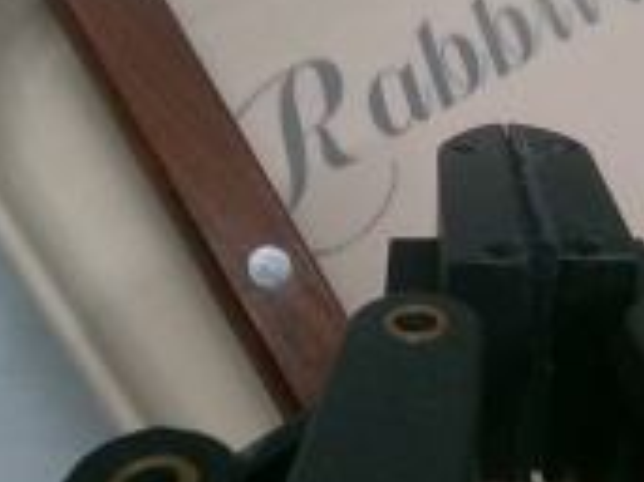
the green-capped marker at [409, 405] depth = Green-capped marker not found
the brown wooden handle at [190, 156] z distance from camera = 120 mm
